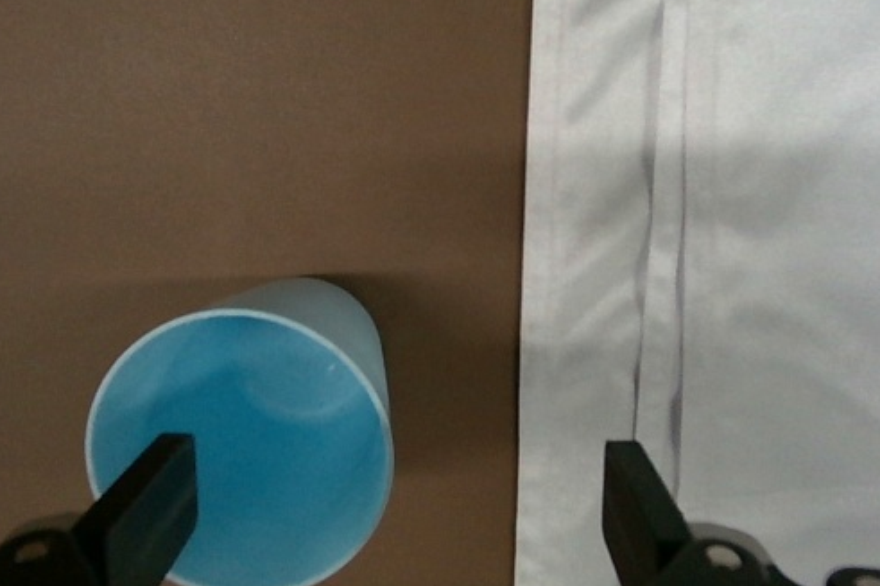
From the current fingertip position, the cloth located at (767, 253) is reached by moving 126 millimetres right, 39 millimetres up and 87 millimetres forward.
The blue cup located at (269, 375) lies roughly 105 millimetres from the fingertips.
